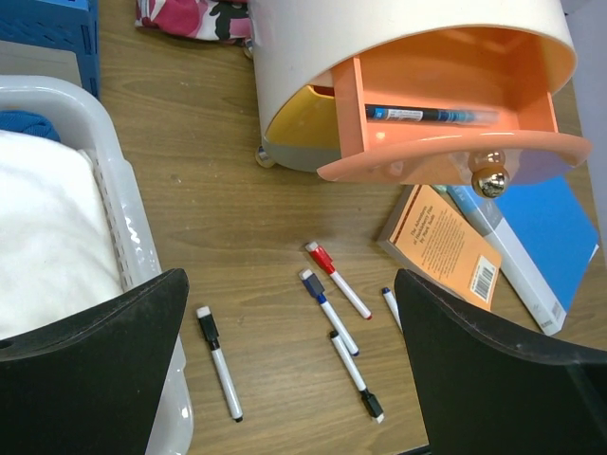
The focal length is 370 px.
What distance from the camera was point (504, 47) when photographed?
0.31 meters

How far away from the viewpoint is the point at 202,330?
34.0 cm

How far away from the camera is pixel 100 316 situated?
0.313 ft

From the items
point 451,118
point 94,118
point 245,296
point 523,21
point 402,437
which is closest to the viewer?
point 523,21

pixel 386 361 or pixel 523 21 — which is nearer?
pixel 523 21

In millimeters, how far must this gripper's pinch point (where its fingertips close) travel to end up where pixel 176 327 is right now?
47

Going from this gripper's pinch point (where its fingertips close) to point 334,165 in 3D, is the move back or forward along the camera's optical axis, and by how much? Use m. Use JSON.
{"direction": "forward", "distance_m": 0.069}

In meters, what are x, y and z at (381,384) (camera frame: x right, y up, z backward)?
(0.087, -0.174, -0.422)

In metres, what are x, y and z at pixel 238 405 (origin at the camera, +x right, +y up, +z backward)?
(-0.063, -0.161, -0.344)

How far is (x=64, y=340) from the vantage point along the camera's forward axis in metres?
0.08

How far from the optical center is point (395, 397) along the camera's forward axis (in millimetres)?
428

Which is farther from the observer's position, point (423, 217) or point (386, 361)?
point (423, 217)

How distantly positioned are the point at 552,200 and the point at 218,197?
1.799 feet

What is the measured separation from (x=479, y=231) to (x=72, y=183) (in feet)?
1.61

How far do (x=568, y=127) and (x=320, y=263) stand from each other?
602 millimetres

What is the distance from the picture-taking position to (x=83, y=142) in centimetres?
25.1

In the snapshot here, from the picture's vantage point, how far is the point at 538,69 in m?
0.29

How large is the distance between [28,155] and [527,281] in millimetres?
592

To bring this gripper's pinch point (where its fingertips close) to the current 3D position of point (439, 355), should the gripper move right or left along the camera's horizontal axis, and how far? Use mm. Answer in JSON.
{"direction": "right", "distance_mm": 43}

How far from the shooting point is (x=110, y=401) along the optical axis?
0.09 meters

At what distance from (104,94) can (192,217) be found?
0.14m

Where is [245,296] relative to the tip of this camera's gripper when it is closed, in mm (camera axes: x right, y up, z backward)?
(-54, -45, -222)

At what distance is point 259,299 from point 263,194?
0.11 m

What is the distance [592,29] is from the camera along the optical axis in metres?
0.74

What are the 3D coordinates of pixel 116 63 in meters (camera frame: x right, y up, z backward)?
(-0.182, 0.162, -0.353)

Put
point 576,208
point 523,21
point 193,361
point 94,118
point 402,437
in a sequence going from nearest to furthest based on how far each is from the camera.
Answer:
1. point 523,21
2. point 94,118
3. point 193,361
4. point 402,437
5. point 576,208
